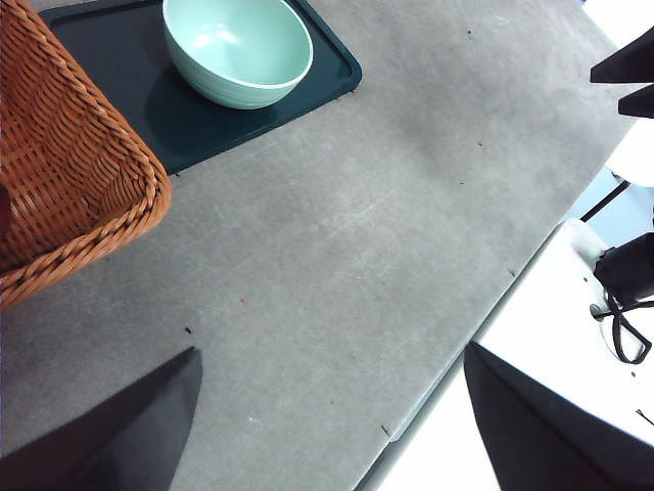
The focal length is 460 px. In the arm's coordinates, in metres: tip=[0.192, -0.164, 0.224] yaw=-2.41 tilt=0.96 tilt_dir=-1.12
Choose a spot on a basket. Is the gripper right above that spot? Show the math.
Basket: at (87, 186)
Spot straight below the gripper: (216, 458)
Error right in the image ≈ -0.110 m
Error up in the image ≈ 0.156 m
Image right, in the arm's axes = (cos(yaw), sin(yaw)) = (cos(-2.41), sin(-2.41)) = (-0.744, -0.668)
Image up, in the arm's axes = (-sin(yaw), cos(yaw)) = (0.668, -0.744)
Move = error right × image right + error up × image up = -0.110 × (-0.744, -0.668) + 0.156 × (0.668, -0.744) = (0.186, -0.043) m
Target = tip + move = (0.192, -0.164) + (0.186, -0.043) = (0.378, -0.207) m
Length of the move = √(0.186² + (-0.043)²) = 0.191 m
Lined up (within 0.02 m)? 0.191 ≥ 0.02, so no
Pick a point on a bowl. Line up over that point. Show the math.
Bowl: at (241, 51)
Spot straight below the gripper: (216, 458)
Error right in the image ≈ -0.025 m (measured parallel to the ground, though from here the point appears right of the landing spot)
Error up in the image ≈ 0.341 m
Image right, in the arm's axes = (cos(yaw), sin(yaw)) = (cos(-2.41), sin(-2.41)) = (-0.744, -0.668)
Image up, in the arm's axes = (-sin(yaw), cos(yaw)) = (0.668, -0.744)
Move = error right × image right + error up × image up = -0.025 × (-0.744, -0.668) + 0.341 × (0.668, -0.744) = (0.246, -0.237) m
Target = tip + move = (0.192, -0.164) + (0.246, -0.237) = (0.438, -0.401) m
Length of the move = √(0.246² + (-0.237)²) = 0.342 m
Lined up already (within 0.02 m)? 0.342 ≥ 0.02, so no
